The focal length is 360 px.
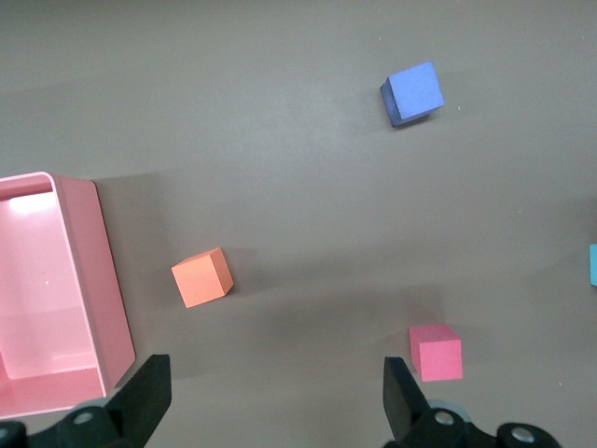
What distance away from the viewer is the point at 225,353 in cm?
58.5

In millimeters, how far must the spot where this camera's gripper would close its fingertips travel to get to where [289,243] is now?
394

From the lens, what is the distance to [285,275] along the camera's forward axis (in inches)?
22.19

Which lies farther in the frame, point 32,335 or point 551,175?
point 32,335

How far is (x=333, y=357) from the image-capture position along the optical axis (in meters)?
0.58

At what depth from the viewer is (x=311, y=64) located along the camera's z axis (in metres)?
0.52

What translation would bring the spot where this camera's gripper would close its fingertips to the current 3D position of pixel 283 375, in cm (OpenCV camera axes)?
(-2.0, 17.8, 42.2)

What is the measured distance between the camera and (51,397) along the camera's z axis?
526 millimetres

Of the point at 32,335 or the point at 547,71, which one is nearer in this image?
the point at 547,71

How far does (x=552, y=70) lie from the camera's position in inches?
20.01

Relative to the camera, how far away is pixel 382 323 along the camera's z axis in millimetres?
568

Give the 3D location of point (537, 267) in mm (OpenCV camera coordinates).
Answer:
(360, 60, 547)

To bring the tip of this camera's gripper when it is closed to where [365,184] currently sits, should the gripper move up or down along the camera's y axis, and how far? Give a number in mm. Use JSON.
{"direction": "up", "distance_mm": 128}

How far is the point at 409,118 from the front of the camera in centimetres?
48.6

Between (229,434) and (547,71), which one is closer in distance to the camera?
(547,71)

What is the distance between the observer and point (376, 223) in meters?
0.55

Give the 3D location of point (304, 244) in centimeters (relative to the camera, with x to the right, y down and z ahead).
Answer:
(0.5, 2.4, 55.6)

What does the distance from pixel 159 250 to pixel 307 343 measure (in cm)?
27.7

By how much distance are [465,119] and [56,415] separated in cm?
82.1

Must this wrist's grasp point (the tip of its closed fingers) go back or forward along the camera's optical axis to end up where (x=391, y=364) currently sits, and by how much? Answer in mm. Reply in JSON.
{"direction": "back", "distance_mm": 21}

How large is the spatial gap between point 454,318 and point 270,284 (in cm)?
29.2

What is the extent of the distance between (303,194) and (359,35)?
0.24 m

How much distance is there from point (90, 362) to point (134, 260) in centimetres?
19.2

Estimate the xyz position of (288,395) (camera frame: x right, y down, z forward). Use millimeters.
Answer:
(-21, 274, 590)

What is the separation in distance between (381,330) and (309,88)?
38.6 cm
